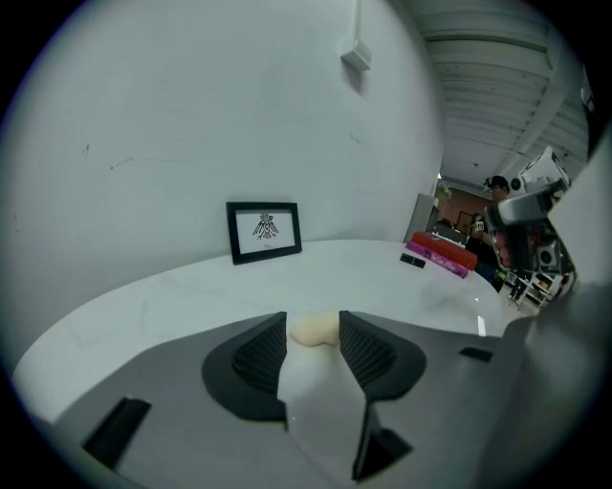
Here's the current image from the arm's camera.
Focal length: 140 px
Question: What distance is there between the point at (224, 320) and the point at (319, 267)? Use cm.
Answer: The distance of the point at (224, 320) from the point at (319, 267) is about 19.3 cm.

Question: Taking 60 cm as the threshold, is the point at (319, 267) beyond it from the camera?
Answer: No.

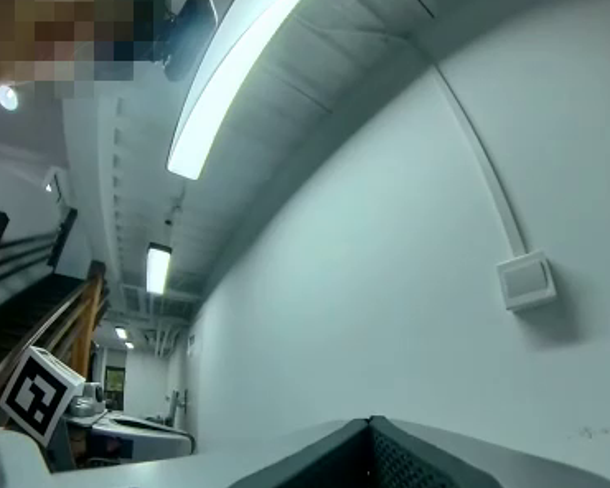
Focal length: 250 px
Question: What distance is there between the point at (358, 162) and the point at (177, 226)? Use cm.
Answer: The distance of the point at (358, 162) from the point at (177, 226) is about 199.6 cm.

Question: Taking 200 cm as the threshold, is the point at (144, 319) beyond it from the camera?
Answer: Yes.

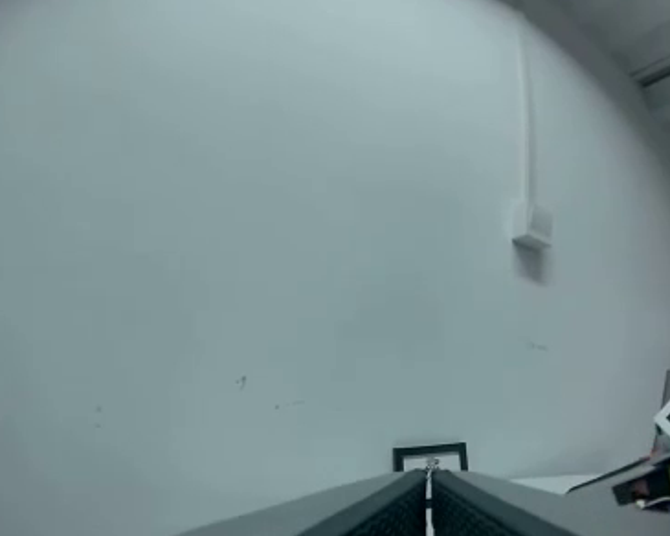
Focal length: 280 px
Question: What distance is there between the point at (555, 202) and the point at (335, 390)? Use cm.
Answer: The distance of the point at (555, 202) from the point at (335, 390) is about 67.8 cm.

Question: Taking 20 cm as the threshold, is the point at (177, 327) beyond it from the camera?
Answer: Yes.

